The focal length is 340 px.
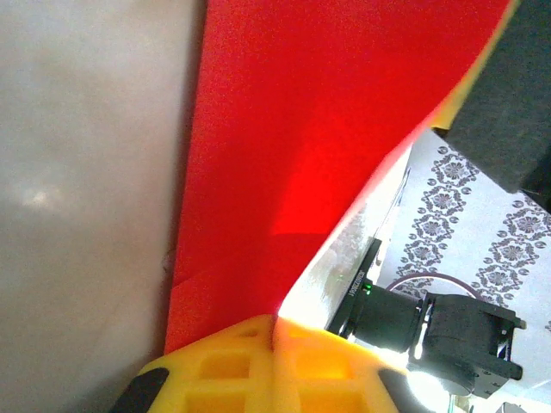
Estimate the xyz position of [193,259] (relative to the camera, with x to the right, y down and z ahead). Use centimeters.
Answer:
(-1.5, 1.0, 6.8)

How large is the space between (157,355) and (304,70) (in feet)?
0.220

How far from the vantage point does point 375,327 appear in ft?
1.139

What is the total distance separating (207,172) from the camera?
6.4cm

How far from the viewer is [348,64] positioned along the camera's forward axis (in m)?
0.066

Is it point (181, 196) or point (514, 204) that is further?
point (514, 204)

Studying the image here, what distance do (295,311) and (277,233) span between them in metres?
0.110

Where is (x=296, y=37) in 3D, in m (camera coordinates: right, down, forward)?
(0.005, -0.031, 0.061)

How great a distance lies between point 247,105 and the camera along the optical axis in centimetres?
6.3

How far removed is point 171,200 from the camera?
0.062 m

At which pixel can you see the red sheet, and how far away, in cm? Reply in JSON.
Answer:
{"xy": [301, 129], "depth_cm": 6.8}

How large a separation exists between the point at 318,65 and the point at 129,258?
0.049 metres

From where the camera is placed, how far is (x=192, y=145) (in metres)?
0.060

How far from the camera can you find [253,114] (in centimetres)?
6.4

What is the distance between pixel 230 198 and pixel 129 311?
28 millimetres

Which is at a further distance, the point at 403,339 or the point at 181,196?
the point at 403,339

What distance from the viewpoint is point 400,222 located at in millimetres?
648

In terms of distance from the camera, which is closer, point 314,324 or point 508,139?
point 508,139
